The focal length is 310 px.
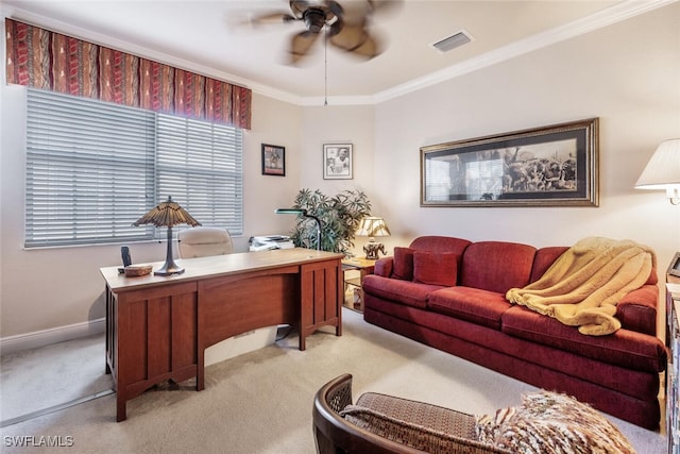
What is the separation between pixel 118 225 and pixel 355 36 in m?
2.97

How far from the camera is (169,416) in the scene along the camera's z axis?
5.93 ft

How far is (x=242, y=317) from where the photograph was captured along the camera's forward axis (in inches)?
95.1

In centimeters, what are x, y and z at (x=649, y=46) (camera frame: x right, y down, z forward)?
(240, -140, 237)

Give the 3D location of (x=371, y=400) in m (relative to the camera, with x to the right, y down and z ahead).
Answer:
(0.12, 0.67, 1.18)

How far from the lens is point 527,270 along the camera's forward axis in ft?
9.02

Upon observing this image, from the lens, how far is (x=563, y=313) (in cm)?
199

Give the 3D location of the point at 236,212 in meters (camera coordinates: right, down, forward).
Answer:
(-1.37, -0.20, 4.06)

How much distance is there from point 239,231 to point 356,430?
3.78m

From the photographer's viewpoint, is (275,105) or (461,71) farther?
(275,105)

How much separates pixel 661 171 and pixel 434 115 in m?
2.30

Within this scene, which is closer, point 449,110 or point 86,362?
point 86,362

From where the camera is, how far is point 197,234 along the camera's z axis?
3.00 meters

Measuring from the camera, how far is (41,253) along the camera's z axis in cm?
275

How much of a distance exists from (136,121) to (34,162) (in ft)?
3.07

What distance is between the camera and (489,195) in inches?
130

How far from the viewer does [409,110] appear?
4.06 meters

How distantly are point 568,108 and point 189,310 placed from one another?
3.55m

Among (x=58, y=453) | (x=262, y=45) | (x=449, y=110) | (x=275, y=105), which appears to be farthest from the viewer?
(x=275, y=105)

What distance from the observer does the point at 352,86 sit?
412cm

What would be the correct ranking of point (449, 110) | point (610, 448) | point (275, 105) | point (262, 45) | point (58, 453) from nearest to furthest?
point (610, 448)
point (58, 453)
point (262, 45)
point (449, 110)
point (275, 105)

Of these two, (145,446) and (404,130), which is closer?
(145,446)

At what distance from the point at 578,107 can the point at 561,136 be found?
0.26 meters
